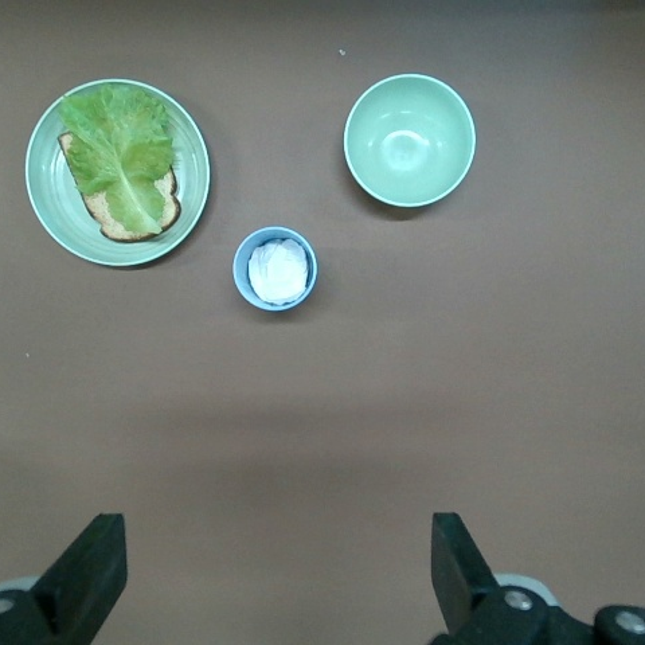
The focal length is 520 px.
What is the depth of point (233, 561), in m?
0.616
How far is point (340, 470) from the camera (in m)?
0.609
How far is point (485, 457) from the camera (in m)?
0.609
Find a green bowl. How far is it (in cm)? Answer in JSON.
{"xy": [409, 126], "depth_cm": 56.7}
